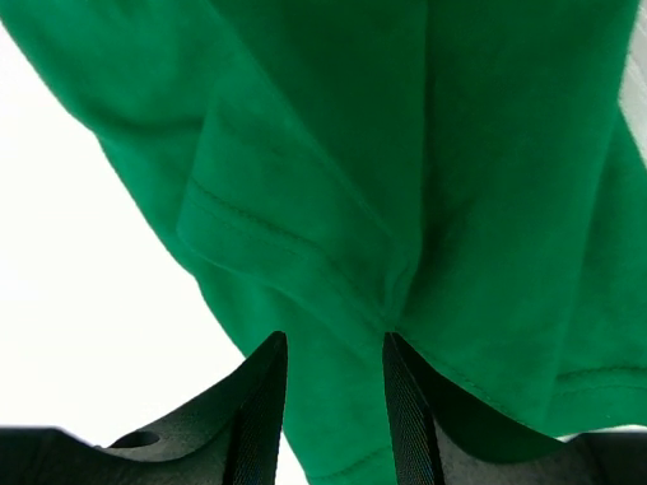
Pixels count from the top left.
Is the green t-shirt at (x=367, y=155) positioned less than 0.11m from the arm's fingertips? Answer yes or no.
Yes
